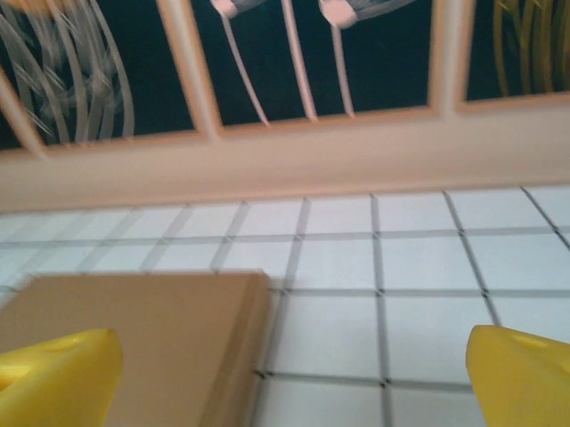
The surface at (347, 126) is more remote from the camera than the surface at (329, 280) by 12.5 centimeters.
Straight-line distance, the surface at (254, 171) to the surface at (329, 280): 26.0 centimeters.
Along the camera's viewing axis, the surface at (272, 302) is 37.6 centimeters out.
